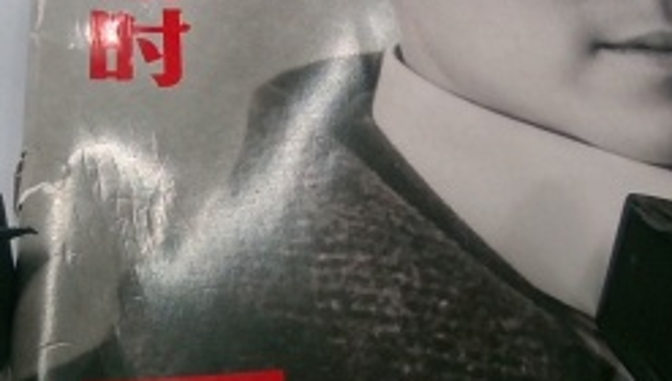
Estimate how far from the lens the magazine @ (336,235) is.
91 millimetres
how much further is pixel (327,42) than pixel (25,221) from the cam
20 millimetres
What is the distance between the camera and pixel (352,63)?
104 millimetres
